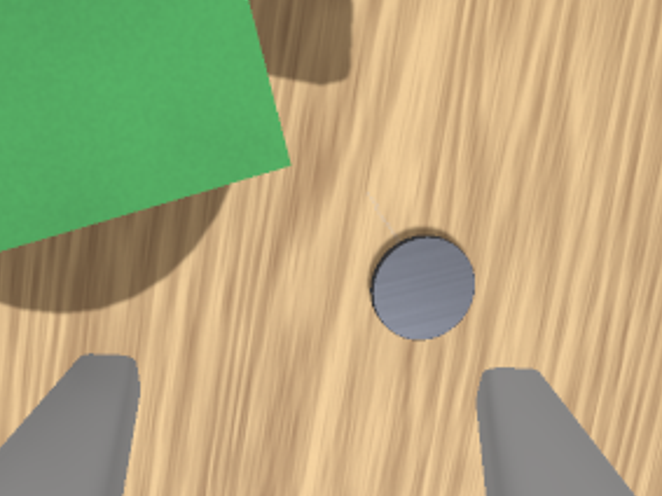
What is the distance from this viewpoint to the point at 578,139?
0.186 meters

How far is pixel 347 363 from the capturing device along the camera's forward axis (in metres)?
0.187

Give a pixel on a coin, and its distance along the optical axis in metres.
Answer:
[422,286], 0.184 metres

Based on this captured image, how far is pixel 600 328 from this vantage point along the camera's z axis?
19.8cm

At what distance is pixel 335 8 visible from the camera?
169 mm
